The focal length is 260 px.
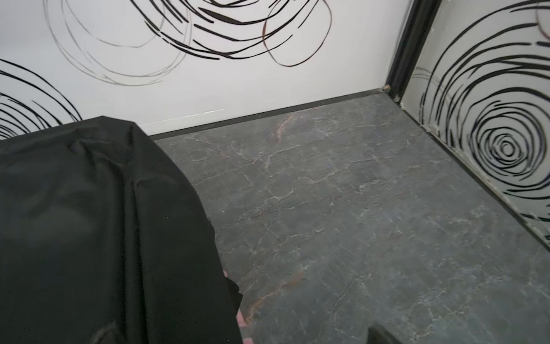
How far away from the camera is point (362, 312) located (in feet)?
0.937

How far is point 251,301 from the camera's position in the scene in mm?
286

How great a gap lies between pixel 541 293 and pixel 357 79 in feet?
1.282

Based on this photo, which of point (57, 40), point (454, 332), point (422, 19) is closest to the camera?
point (454, 332)

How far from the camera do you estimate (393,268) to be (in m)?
0.313

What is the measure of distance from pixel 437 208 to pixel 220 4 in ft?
1.344

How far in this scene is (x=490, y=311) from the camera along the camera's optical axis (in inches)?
11.44

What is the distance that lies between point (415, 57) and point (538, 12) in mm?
179

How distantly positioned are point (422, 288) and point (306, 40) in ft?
1.263

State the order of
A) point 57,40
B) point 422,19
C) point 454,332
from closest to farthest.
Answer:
point 454,332, point 57,40, point 422,19

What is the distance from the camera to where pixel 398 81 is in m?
0.540

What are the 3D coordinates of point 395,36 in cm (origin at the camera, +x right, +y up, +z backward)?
(22.5, 24.1, -50.7)

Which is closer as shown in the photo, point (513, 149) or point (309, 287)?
point (309, 287)

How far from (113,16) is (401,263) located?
49.4 cm

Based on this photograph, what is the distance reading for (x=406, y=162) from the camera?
1.344ft

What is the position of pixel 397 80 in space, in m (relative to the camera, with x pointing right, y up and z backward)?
(0.241, 0.173, -0.540)

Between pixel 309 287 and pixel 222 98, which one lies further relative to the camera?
pixel 222 98

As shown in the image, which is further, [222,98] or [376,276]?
[222,98]

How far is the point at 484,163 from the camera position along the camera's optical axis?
0.448m

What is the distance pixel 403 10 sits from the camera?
476 mm

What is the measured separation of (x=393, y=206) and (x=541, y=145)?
0.653 ft

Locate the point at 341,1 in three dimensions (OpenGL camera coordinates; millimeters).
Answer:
(111, 272, -438)

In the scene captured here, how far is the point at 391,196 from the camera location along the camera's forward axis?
372mm
